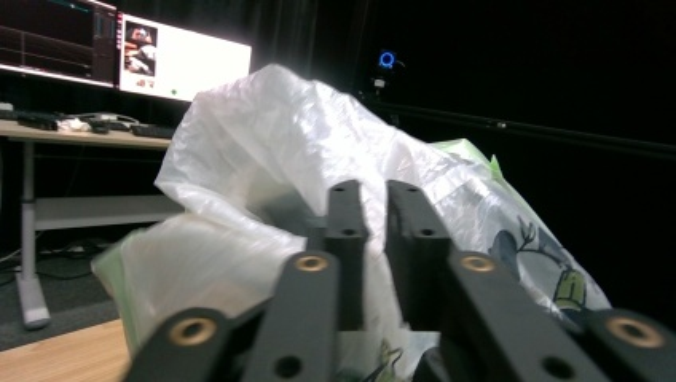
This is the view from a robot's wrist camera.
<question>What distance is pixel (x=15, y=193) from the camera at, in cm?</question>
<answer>I'd say 151.6 cm.</answer>
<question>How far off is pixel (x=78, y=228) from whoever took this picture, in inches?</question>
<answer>About 72.1 in.</answer>
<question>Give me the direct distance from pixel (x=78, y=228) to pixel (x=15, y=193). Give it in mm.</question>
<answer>369 mm</answer>
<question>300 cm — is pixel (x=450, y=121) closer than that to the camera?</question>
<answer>Yep</answer>
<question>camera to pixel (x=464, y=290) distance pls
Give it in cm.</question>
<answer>Somewhere near 6.5 cm.</answer>
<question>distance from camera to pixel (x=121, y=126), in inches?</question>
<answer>Estimated at 57.4 in.</answer>
